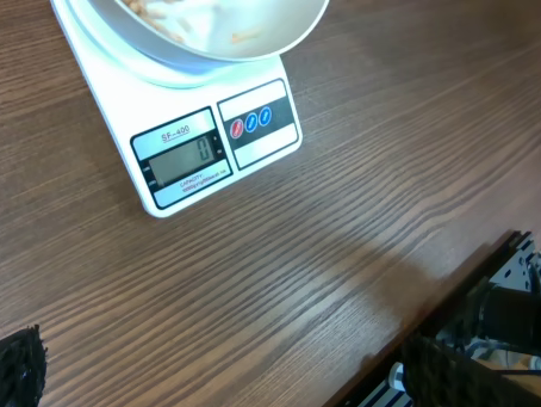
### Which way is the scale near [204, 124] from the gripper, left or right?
left

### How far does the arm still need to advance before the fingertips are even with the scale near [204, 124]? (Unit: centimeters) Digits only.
21.4

